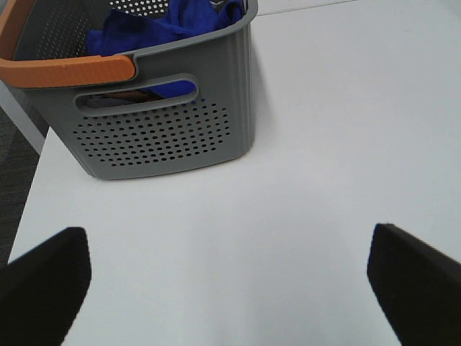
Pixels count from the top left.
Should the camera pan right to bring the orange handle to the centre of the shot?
no
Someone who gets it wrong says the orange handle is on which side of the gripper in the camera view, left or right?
right
